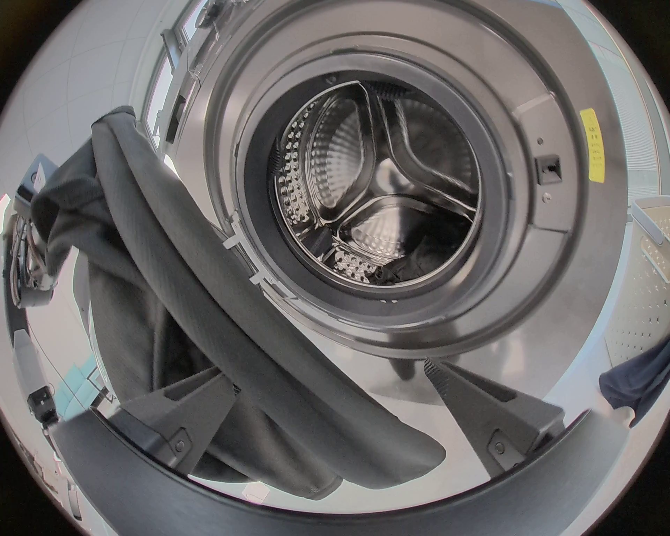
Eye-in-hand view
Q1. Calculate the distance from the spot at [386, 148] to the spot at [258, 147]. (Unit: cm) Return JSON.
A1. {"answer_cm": 28.3}

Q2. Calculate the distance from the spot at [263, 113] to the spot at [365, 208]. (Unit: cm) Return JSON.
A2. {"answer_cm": 36.1}

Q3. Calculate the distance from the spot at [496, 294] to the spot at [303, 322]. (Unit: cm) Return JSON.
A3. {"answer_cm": 31.8}

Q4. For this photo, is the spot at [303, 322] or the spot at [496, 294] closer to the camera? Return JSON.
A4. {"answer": "spot at [496, 294]"}

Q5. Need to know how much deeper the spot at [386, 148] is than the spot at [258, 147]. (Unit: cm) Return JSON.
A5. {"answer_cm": 15.7}

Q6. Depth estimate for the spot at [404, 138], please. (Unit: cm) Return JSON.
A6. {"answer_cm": 32.3}

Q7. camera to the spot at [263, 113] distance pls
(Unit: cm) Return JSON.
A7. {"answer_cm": 14.2}

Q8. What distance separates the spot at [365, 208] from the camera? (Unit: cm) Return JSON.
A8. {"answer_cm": 47.0}

